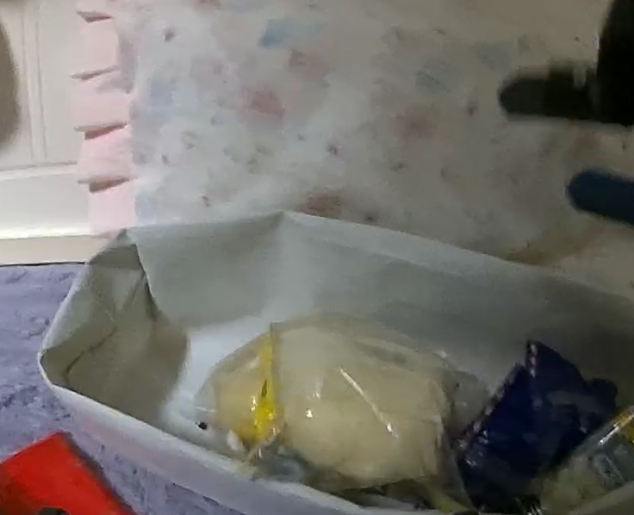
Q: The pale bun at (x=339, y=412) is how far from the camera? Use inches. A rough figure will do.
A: 8 in
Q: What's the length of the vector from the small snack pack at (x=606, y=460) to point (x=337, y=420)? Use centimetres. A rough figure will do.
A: 15 cm
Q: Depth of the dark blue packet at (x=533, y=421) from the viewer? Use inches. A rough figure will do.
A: 10 in
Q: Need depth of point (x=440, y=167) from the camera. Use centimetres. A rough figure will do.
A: 36 cm
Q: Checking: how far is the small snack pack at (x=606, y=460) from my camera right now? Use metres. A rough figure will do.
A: 0.23 m
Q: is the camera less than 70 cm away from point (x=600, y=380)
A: yes
